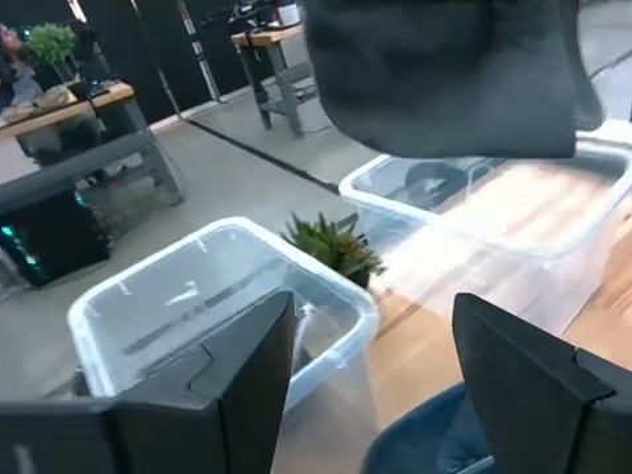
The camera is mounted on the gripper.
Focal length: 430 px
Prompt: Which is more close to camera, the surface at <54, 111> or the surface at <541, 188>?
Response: the surface at <541, 188>

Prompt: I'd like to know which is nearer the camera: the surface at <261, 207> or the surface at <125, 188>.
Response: the surface at <261, 207>

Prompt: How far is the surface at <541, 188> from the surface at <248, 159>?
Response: roughly 10.1 ft

